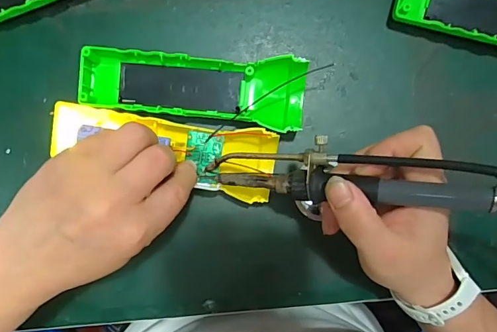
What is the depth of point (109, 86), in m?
0.283
